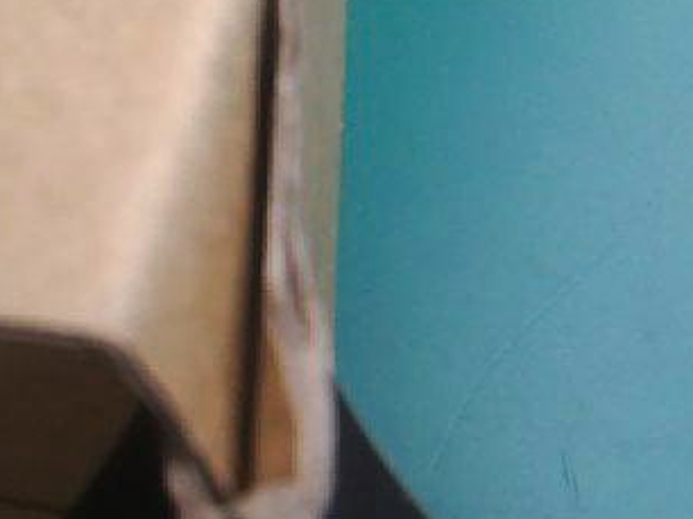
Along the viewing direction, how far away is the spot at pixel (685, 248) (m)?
That's 0.268m.
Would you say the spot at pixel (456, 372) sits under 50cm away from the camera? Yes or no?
Yes
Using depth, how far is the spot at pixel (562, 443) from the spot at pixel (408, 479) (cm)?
~3.3cm
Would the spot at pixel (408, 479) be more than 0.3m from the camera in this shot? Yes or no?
No
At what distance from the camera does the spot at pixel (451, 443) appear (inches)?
Somewhere near 9.8in.
